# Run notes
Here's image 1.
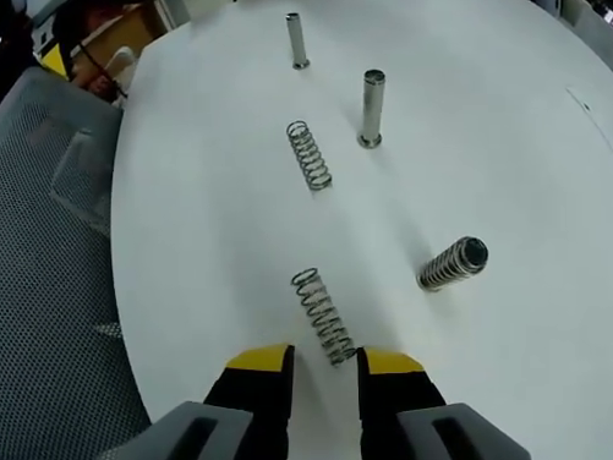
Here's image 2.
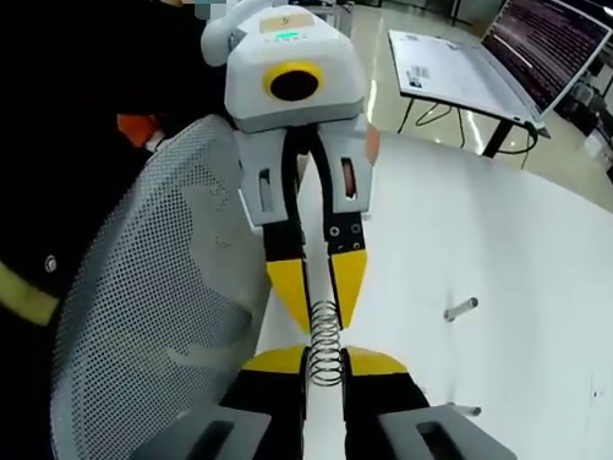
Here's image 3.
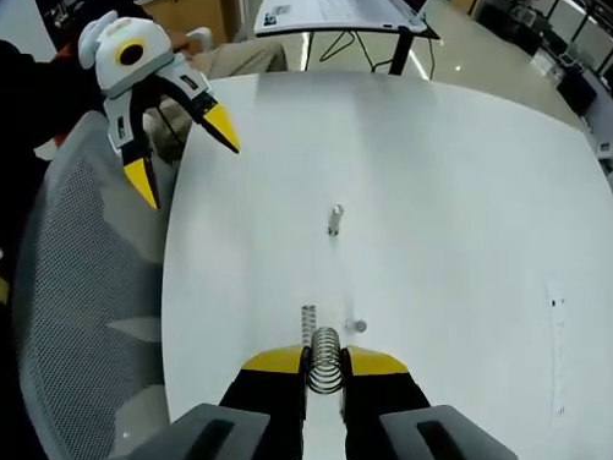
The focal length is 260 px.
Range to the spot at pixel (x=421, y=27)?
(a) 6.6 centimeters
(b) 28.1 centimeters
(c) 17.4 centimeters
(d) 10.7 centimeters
(b) 28.1 centimeters
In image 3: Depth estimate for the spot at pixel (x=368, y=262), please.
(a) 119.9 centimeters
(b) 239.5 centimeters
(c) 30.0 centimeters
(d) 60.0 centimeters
(c) 30.0 centimeters
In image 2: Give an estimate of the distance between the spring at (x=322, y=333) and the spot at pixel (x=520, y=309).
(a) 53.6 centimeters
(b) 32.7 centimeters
(b) 32.7 centimeters
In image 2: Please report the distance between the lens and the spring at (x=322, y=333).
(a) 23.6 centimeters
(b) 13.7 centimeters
(b) 13.7 centimeters
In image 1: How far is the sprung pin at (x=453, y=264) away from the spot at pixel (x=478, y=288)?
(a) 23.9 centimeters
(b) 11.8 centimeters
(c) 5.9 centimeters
(c) 5.9 centimeters
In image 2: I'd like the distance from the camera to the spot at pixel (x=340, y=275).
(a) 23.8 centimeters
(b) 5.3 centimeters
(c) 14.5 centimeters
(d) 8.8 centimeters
(c) 14.5 centimeters
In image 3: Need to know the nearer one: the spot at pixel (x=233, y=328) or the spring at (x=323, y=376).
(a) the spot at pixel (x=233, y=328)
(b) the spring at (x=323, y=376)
(b) the spring at (x=323, y=376)
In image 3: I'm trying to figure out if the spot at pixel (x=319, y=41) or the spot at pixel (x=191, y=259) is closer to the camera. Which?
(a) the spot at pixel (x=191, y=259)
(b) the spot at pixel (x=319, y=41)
(a) the spot at pixel (x=191, y=259)
